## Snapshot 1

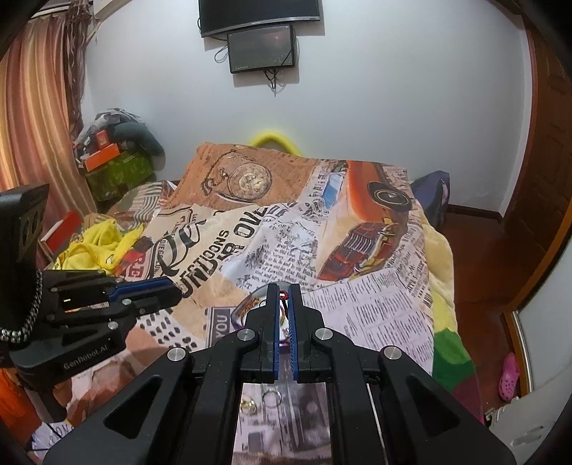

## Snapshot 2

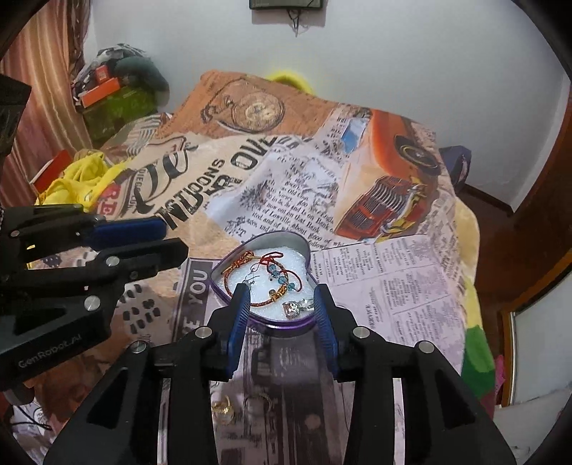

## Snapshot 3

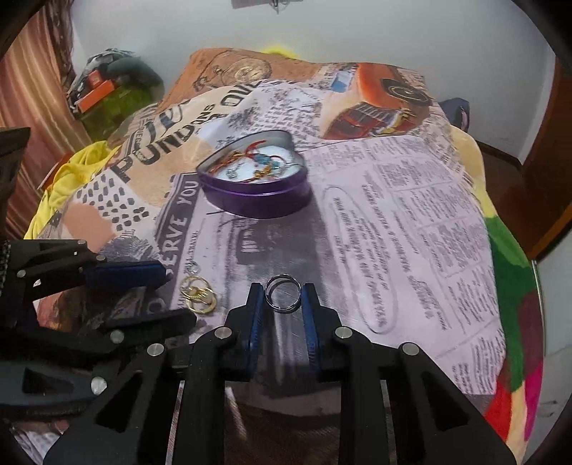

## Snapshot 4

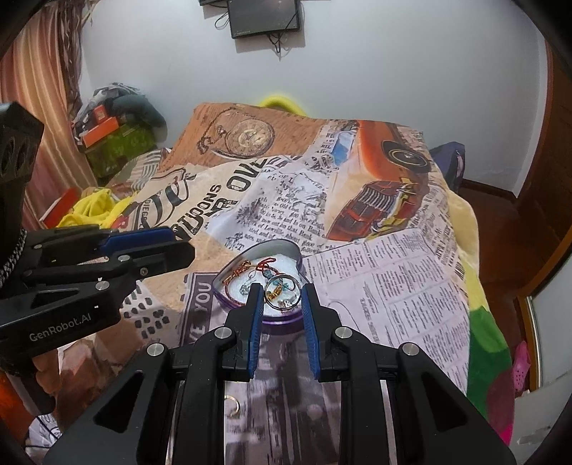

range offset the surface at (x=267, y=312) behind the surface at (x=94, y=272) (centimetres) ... 11.1
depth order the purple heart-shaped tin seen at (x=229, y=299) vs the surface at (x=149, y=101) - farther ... surface at (x=149, y=101)
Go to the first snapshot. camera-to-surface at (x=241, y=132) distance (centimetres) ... 137.6
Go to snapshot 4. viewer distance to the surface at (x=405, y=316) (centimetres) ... 18.6
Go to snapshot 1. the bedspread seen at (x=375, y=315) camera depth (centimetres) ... 28.1
